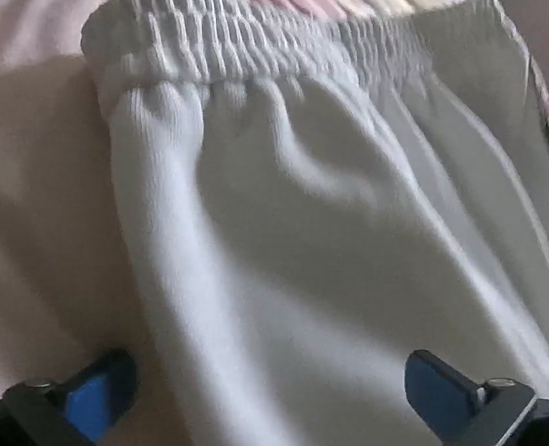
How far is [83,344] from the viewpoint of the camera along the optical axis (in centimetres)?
14.5

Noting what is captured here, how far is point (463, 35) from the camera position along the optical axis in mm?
339

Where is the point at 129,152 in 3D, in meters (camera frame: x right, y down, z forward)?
(-0.046, -0.023, 0.150)

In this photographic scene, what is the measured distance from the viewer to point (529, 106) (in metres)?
0.37

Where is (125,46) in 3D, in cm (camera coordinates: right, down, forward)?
(-5.3, -6.3, 16.0)

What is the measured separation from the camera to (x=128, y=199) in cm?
14.6

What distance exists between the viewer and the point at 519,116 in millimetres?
374

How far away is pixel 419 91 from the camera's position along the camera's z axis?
32.8 cm

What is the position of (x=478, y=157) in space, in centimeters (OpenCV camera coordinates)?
(14.8, -4.9, 33.1)

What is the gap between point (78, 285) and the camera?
14.9cm

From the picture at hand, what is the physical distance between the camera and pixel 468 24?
336 millimetres

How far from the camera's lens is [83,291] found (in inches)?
5.88
